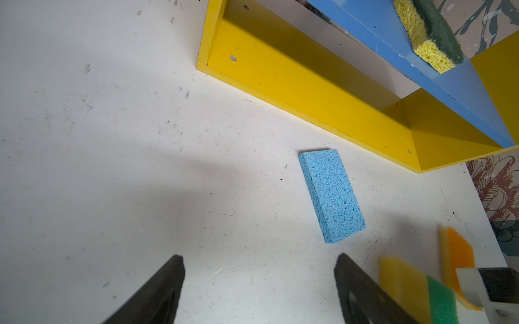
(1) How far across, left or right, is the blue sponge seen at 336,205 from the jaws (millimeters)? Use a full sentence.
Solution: To be in line with the blue sponge seen at 336,205, the fingertips should slide 110 mm to the right.
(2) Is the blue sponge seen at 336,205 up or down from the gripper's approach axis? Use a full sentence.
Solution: In the gripper's own frame, the vertical direction toward the blue sponge seen at 336,205 is down.
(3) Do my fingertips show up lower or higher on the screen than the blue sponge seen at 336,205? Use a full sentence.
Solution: In the 2D image, the fingertips appear lower than the blue sponge seen at 336,205.
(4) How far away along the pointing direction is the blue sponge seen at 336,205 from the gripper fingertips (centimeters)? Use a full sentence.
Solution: The along-axis distance from the fingertips to the blue sponge seen at 336,205 works out to 14.1 cm.
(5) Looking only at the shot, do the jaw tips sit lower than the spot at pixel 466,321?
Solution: No.
